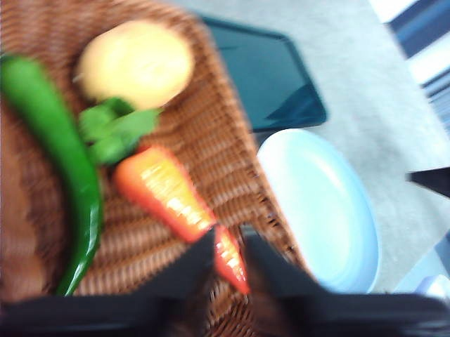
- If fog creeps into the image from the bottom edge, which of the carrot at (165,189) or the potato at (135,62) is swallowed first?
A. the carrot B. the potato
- A. the carrot
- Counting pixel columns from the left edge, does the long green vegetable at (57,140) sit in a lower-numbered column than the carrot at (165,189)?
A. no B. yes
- B. yes
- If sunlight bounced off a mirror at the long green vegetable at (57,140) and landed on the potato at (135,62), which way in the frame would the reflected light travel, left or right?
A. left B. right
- B. right
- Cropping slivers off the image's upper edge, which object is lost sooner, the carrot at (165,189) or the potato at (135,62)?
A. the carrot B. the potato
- B. the potato
